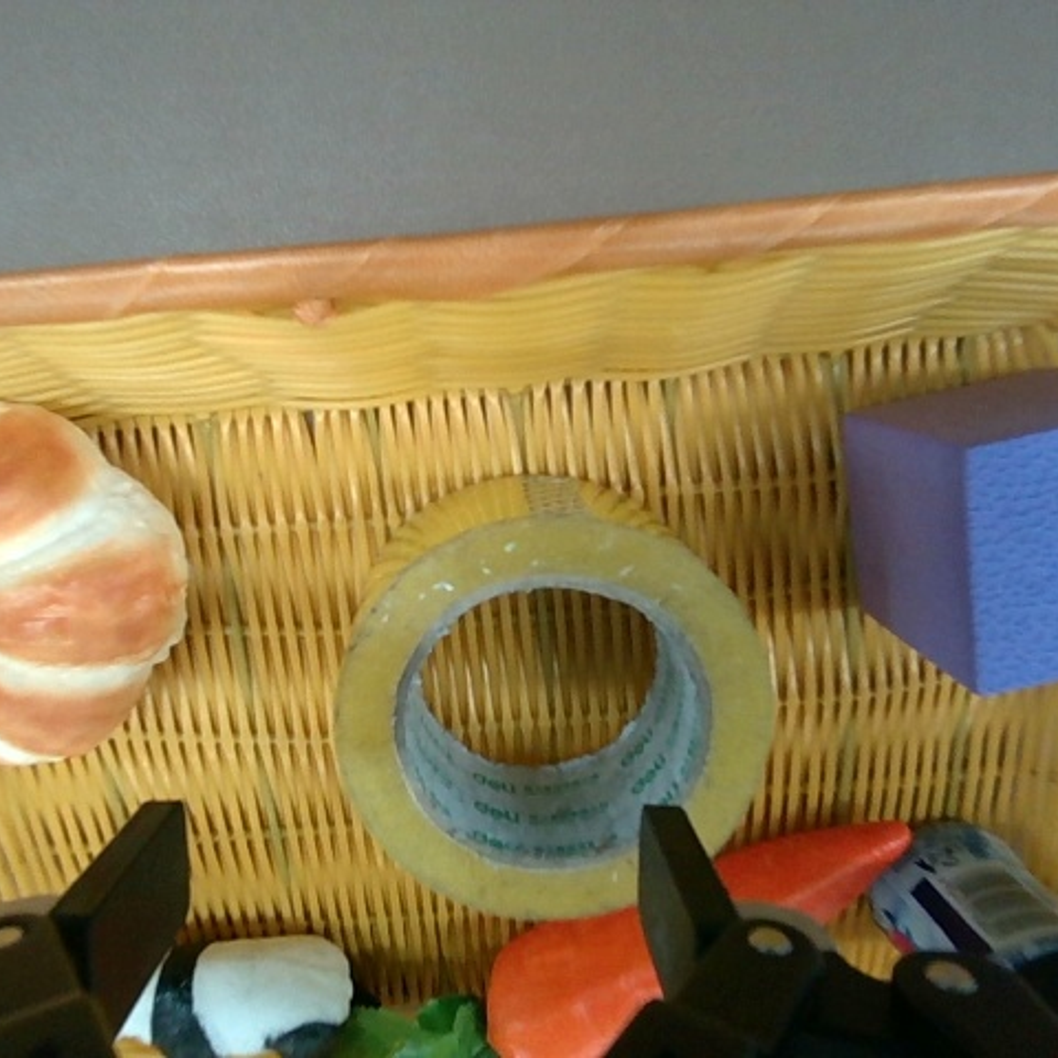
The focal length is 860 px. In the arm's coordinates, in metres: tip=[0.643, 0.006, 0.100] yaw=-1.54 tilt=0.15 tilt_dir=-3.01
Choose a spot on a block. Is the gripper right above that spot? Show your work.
Block: pixel (1019, 541)
Where the gripper would land: (423, 700)
Offset right in the picture ≈ 0.134 m
Offset up in the picture ≈ 0.052 m
Picture right, in the arm's axes = (cos(yaw), sin(yaw)) = (cos(-1.54), sin(-1.54)) = (0.031, -1.000)
Picture up, in the arm's axes = (-sin(yaw), cos(yaw)) = (1.000, 0.031)
Move = offset right × picture right + offset up × picture up = 0.134 × (0.031, -1.000) + 0.052 × (1.000, 0.031) = (0.056, -0.132) m
Goal = tip + move = (0.643, 0.006) + (0.056, -0.132) = (0.699, -0.126) m
Distance to move = √(0.056² + (-0.132)²) = 0.143 m
Lined up (within 0.02 m)? 0.143 ≥ 0.02, so no
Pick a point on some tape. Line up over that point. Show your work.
Tape: pixel (373, 719)
Where the gripper would land: (423, 700)
Offset right in the picture ≈ -0.012 m
Offset up in the picture ≈ 0.006 m, after correcting for the viewing angle (in raw pixels, the point is below the landing spot)
Picture right, in the arm's axes = (cos(yaw), sin(yaw)) = (cos(-1.54), sin(-1.54)) = (0.031, -1.000)
Picture up, in the arm's axes = (-sin(yaw), cos(yaw)) = (1.000, 0.031)
Move = offset right × picture right + offset up × picture up = -0.012 × (0.031, -1.000) + 0.006 × (1.000, 0.031) = (0.006, 0.012) m
Goal = tip + move = (0.643, 0.006) + (0.006, 0.012) = (0.649, 0.018) m
Distance to move = √(0.006² + 0.012²) = 0.013 m
Lined up before moving (within 0.02 m)? 0.013 < 0.02, so yes
